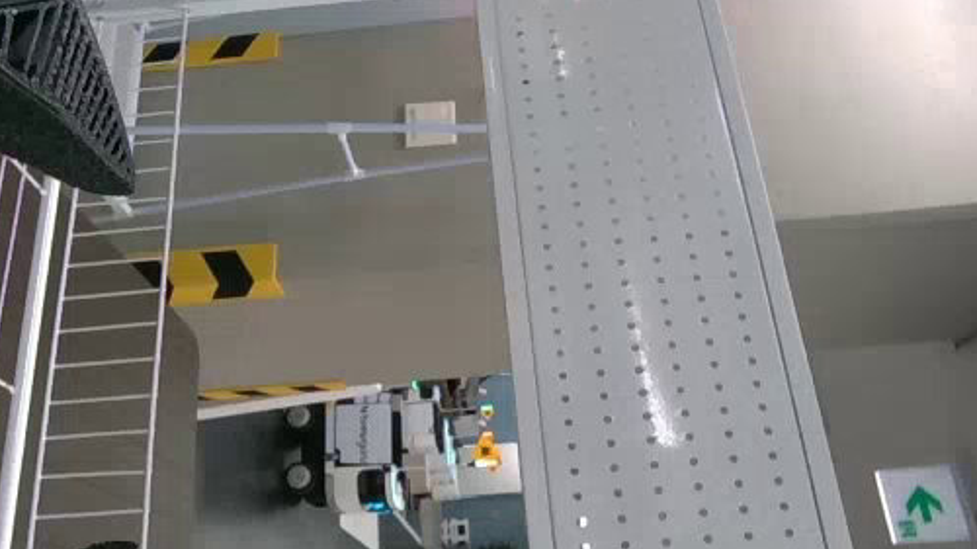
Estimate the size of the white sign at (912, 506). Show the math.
Physical size ≈ 23.4 cm
Endpoints: (883, 510), (965, 501)
Size in the image = sqrt((965 - 883)^2 + (510 - 501)^2) = 82 px
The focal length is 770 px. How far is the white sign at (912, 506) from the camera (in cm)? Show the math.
Distance = focal length * physical size / size in the image = 770 * 23.4 / 82 = 219.7 cm
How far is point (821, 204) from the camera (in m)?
1.644
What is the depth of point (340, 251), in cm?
173.5
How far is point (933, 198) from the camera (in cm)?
162.2
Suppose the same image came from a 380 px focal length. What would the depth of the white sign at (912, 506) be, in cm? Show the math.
Distance = focal length * physical size / size in the image = 380 * 23.4 / 82 = 108.4 cm
